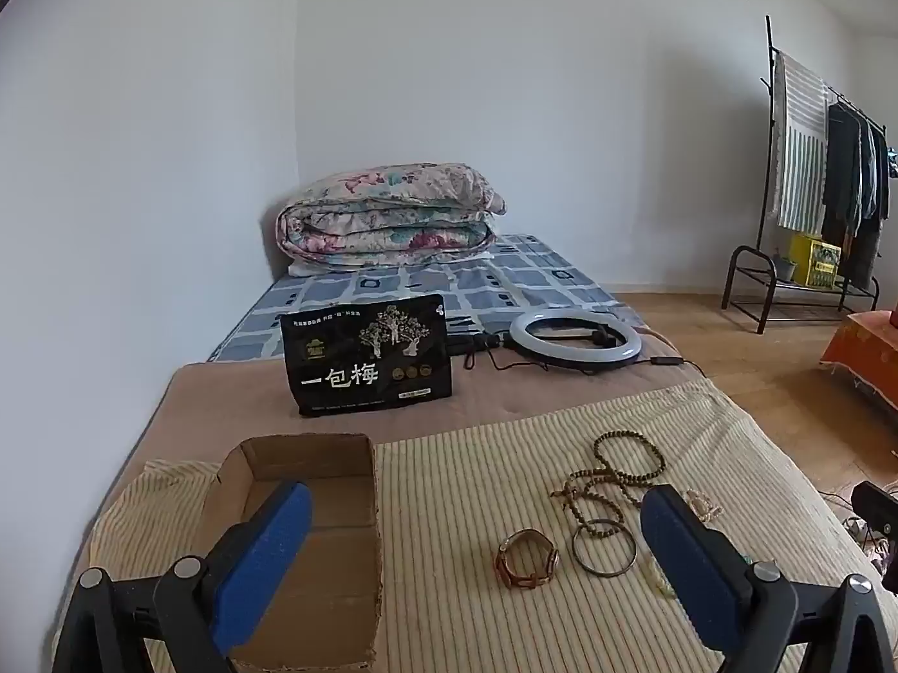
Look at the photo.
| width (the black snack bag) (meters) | 0.152 |
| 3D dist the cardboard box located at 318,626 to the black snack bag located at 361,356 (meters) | 0.363 |
